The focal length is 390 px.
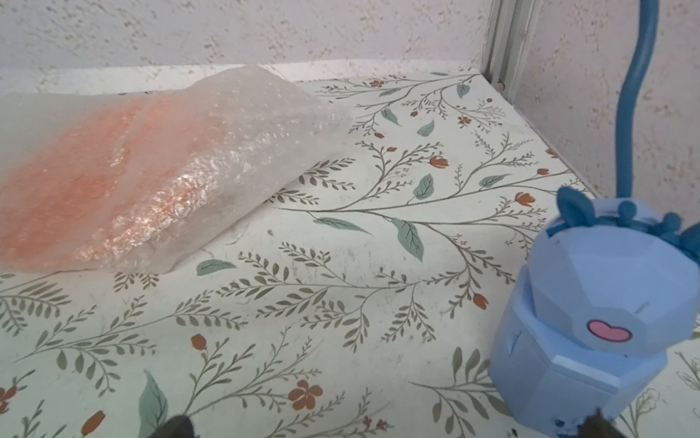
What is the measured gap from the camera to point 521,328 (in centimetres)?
15.3

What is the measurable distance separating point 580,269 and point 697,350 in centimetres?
14.2

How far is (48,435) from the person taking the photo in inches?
7.23

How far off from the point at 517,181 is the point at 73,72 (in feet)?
1.513

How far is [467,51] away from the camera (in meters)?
0.486

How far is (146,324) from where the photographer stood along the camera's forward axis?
22.1 cm

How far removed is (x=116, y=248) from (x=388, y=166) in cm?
19.2

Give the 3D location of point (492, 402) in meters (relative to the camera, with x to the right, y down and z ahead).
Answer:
(0.069, 0.082, 0.180)

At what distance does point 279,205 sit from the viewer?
0.289 m

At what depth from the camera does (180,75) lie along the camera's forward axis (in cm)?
45.2

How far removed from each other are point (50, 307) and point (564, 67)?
46.4 centimetres

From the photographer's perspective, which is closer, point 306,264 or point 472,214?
point 306,264

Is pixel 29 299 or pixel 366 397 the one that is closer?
pixel 366 397

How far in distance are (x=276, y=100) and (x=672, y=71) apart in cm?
29.8

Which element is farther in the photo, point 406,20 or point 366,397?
point 406,20

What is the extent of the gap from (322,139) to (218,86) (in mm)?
75

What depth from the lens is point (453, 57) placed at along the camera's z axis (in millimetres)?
489

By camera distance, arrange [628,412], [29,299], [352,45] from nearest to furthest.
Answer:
[628,412], [29,299], [352,45]

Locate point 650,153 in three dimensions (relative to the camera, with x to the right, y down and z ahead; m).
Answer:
(0.251, -0.051, 0.300)

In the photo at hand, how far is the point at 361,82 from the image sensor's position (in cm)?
42.9

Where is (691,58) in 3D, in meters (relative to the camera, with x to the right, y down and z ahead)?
(0.249, -0.109, 0.259)

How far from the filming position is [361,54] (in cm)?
47.3

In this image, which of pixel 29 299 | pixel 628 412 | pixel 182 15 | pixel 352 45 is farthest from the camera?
pixel 352 45
